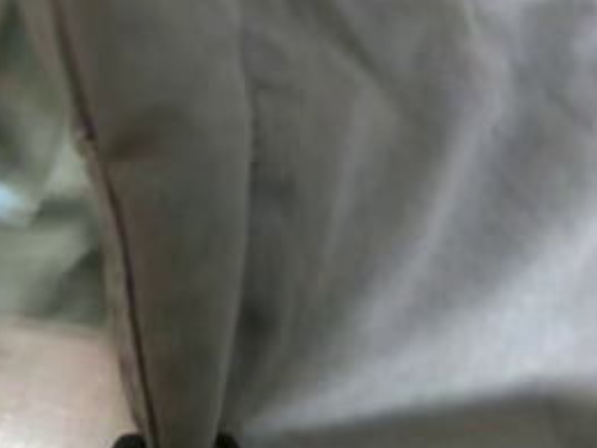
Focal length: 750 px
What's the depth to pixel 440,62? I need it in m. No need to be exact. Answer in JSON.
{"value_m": 0.22}
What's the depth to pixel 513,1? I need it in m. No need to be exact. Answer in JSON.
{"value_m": 0.23}
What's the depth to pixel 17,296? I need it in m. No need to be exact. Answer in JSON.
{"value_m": 0.19}
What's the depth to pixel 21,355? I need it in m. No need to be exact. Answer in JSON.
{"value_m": 0.21}
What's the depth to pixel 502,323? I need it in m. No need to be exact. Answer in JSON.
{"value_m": 0.24}
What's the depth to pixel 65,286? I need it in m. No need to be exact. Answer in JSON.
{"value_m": 0.19}
